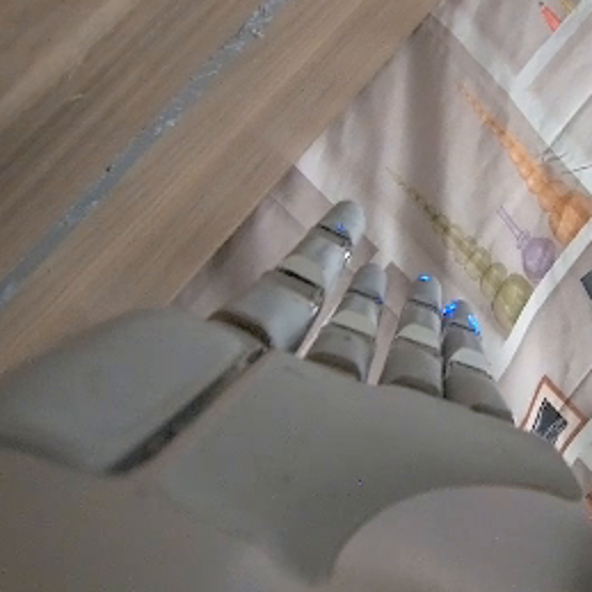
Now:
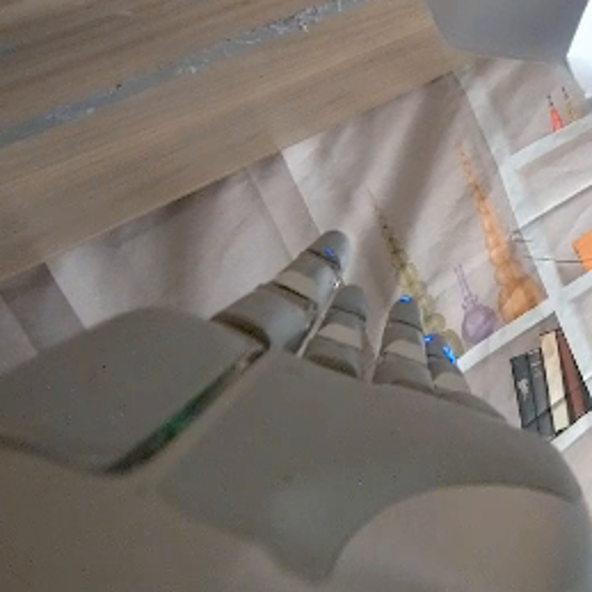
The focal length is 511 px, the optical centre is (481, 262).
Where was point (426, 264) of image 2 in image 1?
[468, 218]
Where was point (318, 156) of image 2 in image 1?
[331, 154]
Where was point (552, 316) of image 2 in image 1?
out of view
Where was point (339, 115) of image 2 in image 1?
[336, 105]
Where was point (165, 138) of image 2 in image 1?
[179, 198]
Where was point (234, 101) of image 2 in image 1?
[226, 136]
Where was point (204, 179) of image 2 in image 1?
[236, 219]
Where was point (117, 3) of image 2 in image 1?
[63, 89]
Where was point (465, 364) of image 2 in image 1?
[537, 300]
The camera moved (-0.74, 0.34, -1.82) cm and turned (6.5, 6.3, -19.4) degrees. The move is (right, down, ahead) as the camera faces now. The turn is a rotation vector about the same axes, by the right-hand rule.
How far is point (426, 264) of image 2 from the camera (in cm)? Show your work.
Match in image 1: (468, 218)
Lens distortion: small
With the camera's turn undone = (468, 218) rotated by (-6.5, -6.3, 19.4) degrees = (418, 264)
Parallax in x = 418 − 426 = -8 px, too small to triangulate
Depth by eye ≈ 55.9 cm
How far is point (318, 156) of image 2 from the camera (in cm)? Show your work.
Match in image 1: (331, 154)
Lens distortion: small, but non-square pixels can throw off triangulation
Depth by eye ≈ 53.8 cm
